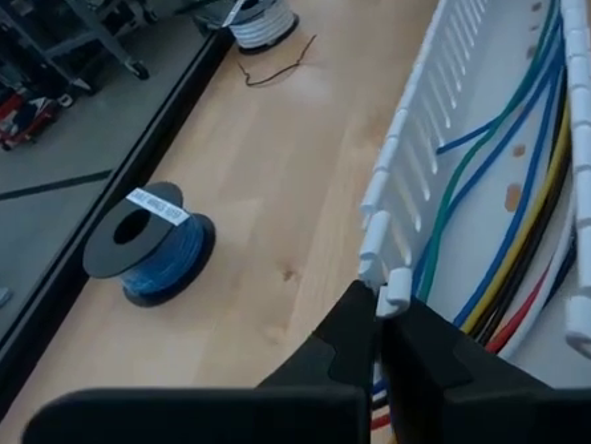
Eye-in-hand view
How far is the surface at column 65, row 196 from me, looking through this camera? 271.2 cm, roughly.
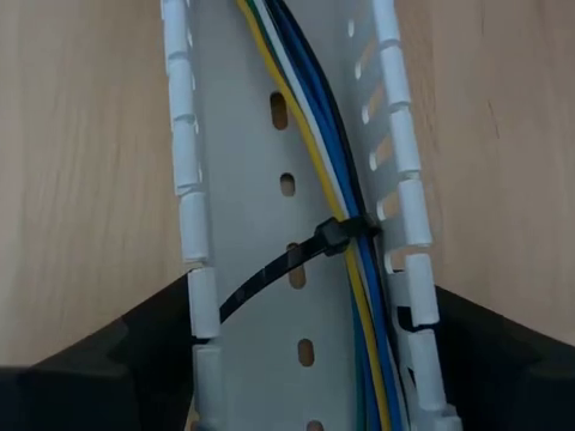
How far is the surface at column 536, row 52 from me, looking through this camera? 13.9 cm, roughly.
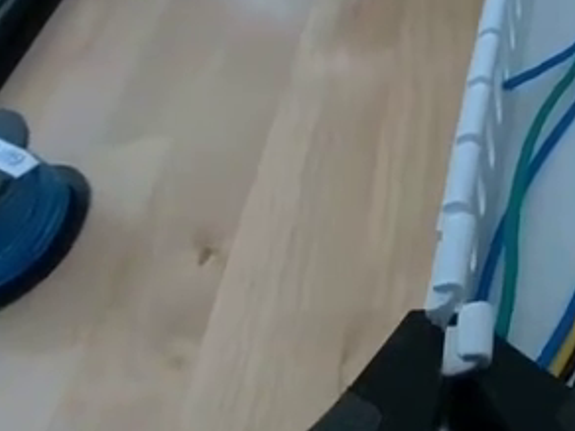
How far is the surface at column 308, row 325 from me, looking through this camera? 17.3 cm, roughly.
